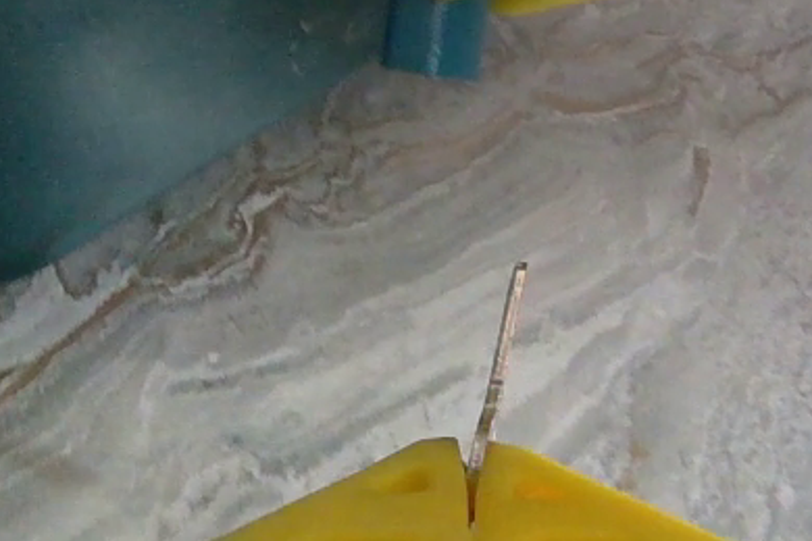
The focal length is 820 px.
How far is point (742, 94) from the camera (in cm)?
24.0
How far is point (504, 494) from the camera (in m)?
0.078
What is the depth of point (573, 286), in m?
0.181
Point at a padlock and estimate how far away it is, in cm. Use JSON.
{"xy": [434, 32], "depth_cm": 9.8}
